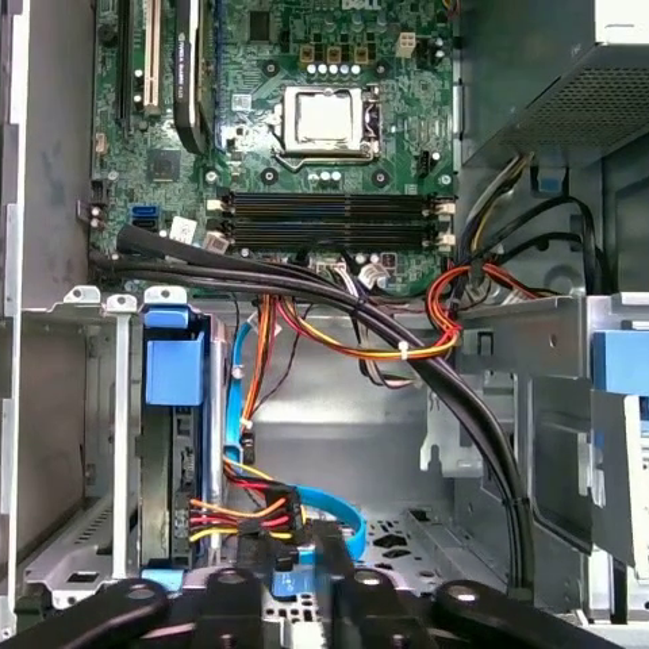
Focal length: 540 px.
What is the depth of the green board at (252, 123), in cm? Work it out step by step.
True size ≈ 24.1 cm
Edges: (95, 126), (450, 121)
Size in pixels = √((450 - 95)² + (126 - 121)²) = 355 px
Depth = focal length · true size / size in pixels = 540 · 24.1 / 355 = 36.7 cm
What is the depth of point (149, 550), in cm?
21.7
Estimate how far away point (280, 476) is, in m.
0.369
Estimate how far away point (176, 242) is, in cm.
28.7
